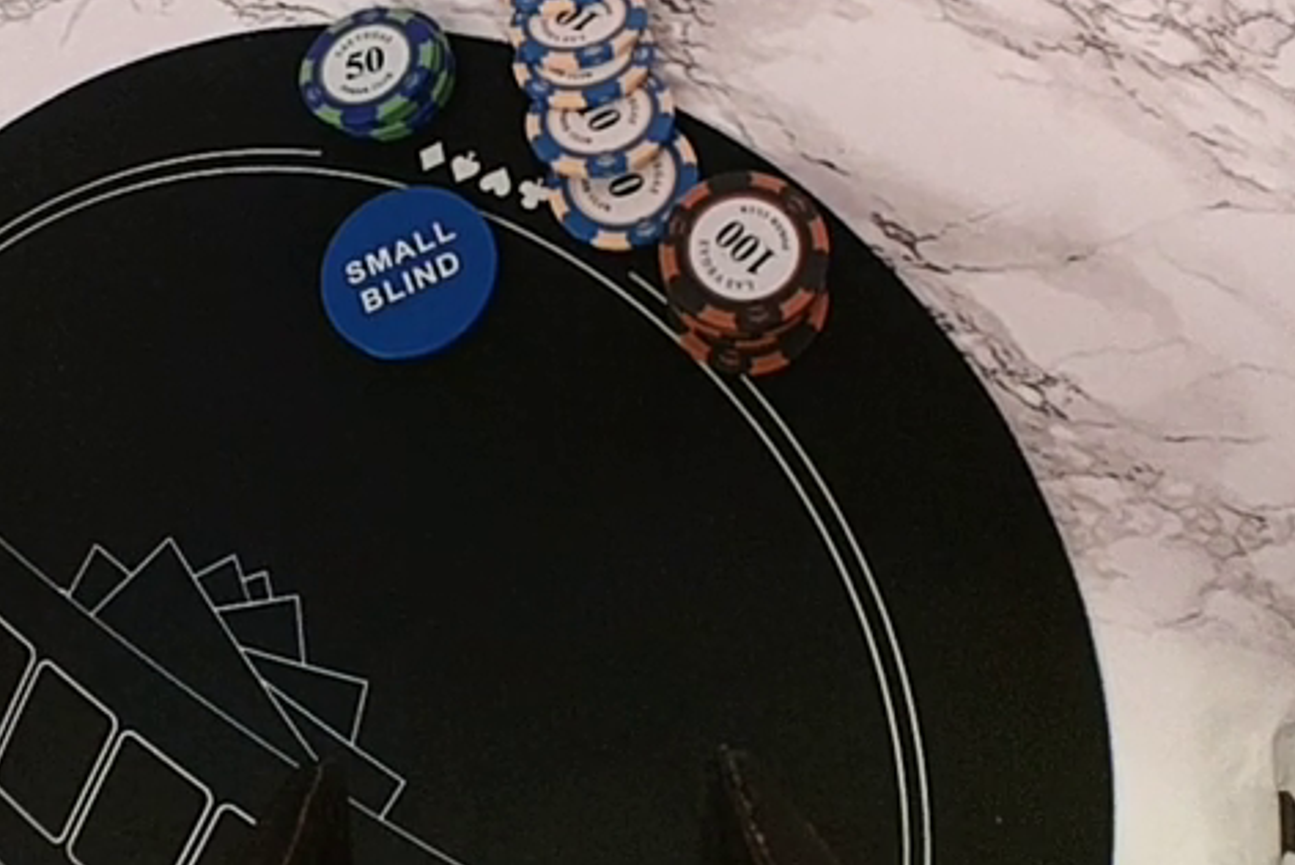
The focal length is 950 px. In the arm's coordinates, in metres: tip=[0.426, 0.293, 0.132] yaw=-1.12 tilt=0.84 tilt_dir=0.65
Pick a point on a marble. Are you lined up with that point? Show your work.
Marble: at (1096, 72)
Going straight down, the gripper lands at: (632, 732)
Offset right in the image ≈ 0.145 m
Offset up in the image ≈ 0.163 m
Image right, in the arm's axes = (cos(yaw), sin(yaw)) = (cos(-1.12), sin(-1.12)) = (0.436, -0.900)
Image up, in the arm's axes = (-sin(yaw), cos(yaw)) = (0.900, 0.436)
Move = offset right × image right + offset up × image up = 0.145 × (0.436, -0.900) + 0.163 × (0.900, 0.436) = (0.210, -0.059) m
Goal = tip + move = (0.426, 0.293) + (0.210, -0.059) = (0.636, 0.234) m
Length of the move = √(0.210² + (-0.059)²) = 0.218 m
Lined up (within 0.02 m)? 0.218 ≥ 0.02, so no
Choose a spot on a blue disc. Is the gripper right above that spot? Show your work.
Blue disc: at (407, 278)
Going straight down, the gripper lands at: (632, 732)
Offset right in the image ≈ -0.054 m
Offset up in the image ≈ 0.115 m
Image right, in the arm's axes = (cos(yaw), sin(yaw)) = (cos(-1.12), sin(-1.12)) = (0.436, -0.900)
Image up, in the arm's axes = (-sin(yaw), cos(yaw)) = (0.900, 0.436)
Move = offset right × image right + offset up × image up = -0.054 × (0.436, -0.900) + 0.115 × (0.900, 0.436) = (0.080, 0.099) m
Goal = tip + move = (0.426, 0.293) + (0.080, 0.099) = (0.506, 0.392) m
Length of the move = √(0.080² + 0.099²) = 0.127 m
Lined up (within 0.02 m)? 0.127 ≥ 0.02, so no
